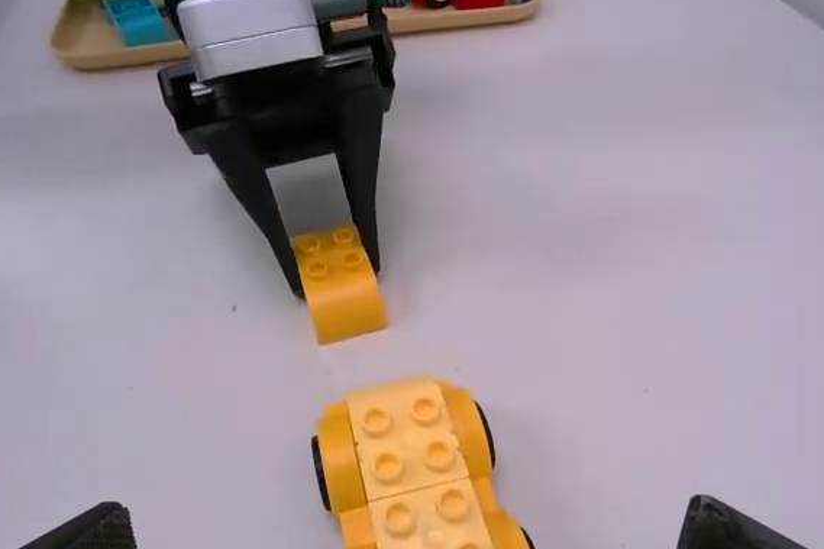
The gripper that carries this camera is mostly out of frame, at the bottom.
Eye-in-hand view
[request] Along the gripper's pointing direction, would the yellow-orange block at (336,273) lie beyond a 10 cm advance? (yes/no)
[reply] Yes
